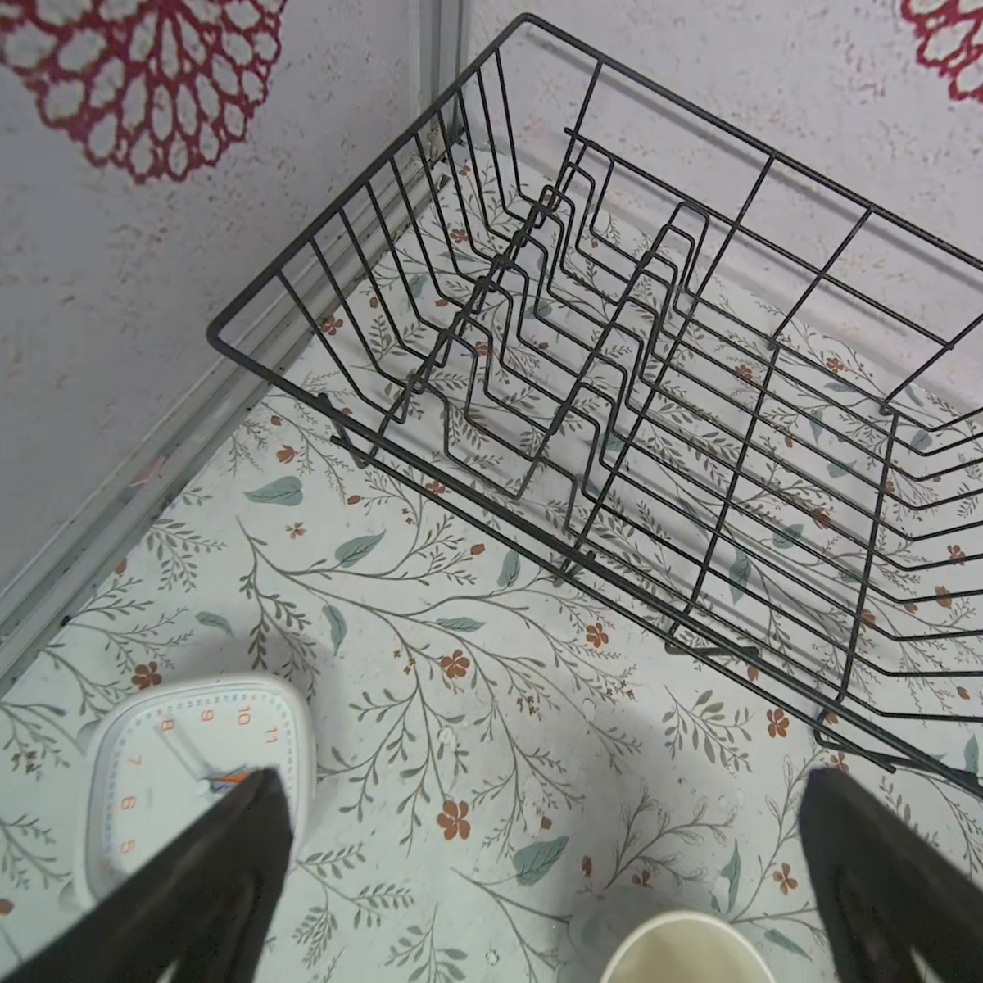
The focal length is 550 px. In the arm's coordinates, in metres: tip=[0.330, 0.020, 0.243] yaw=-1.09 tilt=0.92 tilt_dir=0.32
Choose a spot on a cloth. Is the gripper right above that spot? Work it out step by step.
Cloth: at (492, 647)
Going straight down, the gripper lands at: (478, 774)
Gap right in the picture ≈ 0.005 m
Gap up in the picture ≈ 0.063 m
Picture right, in the arm's axes = (cos(yaw), sin(yaw)) = (cos(-1.09), sin(-1.09)) = (0.462, -0.887)
Picture up, in the arm's axes = (-sin(yaw), cos(yaw)) = (0.887, 0.462)
Move = gap right * picture right + gap up * picture up = 0.005 * (0.462, -0.887) + 0.063 * (0.887, 0.462) = (0.058, 0.025) m
New position = tip + move = (0.330, 0.020) + (0.058, 0.025) = (0.388, 0.045) m
Distance to move = sqrt(0.058^2 + 0.025^2) = 0.063 m
Lined up (within 0.02 m)? 0.063 >= 0.02, so no
